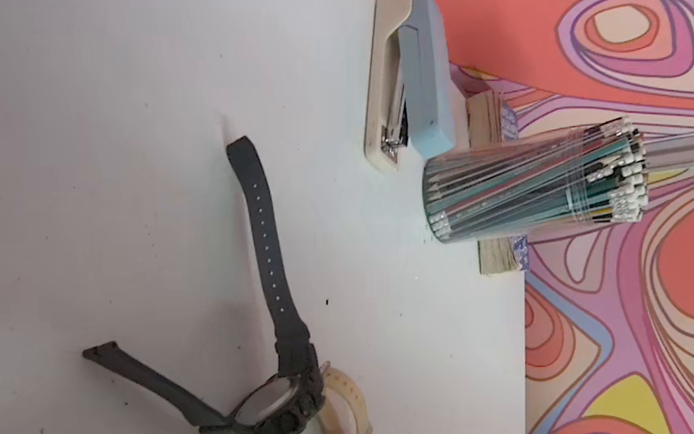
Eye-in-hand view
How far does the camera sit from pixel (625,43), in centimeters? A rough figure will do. Maybe 60 centimeters.
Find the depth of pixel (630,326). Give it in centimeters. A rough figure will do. Looks like 72 centimeters.
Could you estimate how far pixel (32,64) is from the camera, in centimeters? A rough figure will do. Looks like 24 centimeters.
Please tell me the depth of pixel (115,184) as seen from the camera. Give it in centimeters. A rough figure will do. Maybe 26 centimeters.
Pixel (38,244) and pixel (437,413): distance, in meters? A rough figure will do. My estimate is 0.38 meters.
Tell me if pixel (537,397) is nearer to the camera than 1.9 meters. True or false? True.
